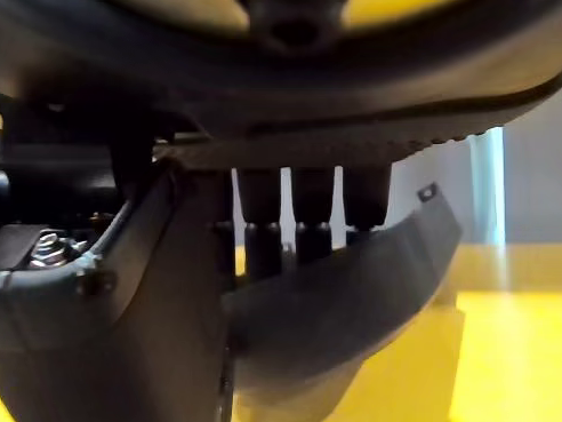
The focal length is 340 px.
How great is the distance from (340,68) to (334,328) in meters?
0.074

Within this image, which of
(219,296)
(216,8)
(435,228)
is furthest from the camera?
(435,228)

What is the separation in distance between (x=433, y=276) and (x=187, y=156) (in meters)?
0.098

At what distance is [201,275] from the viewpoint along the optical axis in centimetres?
7.5

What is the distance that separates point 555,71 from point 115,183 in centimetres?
8.3

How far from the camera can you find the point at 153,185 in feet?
0.199

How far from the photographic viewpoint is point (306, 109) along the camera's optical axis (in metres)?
0.060

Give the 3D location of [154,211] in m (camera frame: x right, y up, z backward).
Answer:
(-0.023, 0.000, -0.061)

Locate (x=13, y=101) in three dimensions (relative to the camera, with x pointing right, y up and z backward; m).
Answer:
(-0.050, 0.020, -0.061)

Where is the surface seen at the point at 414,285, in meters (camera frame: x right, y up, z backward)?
(0.044, -0.025, -0.120)

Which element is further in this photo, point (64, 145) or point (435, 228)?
point (435, 228)

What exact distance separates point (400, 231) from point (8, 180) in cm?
11.3

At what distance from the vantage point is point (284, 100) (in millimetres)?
59

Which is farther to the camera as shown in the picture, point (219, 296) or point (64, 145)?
point (219, 296)

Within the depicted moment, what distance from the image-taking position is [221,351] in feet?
0.272

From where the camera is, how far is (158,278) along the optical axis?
2.37 inches

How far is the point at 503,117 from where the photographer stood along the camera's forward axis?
0.074 meters

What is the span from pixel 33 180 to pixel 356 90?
0.059 m

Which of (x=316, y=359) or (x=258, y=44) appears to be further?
(x=316, y=359)

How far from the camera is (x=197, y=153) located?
0.076 meters

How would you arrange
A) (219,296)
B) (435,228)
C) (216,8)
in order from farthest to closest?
1. (435,228)
2. (219,296)
3. (216,8)

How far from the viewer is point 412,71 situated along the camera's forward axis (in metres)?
0.057

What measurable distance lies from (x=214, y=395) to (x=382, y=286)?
6.1cm
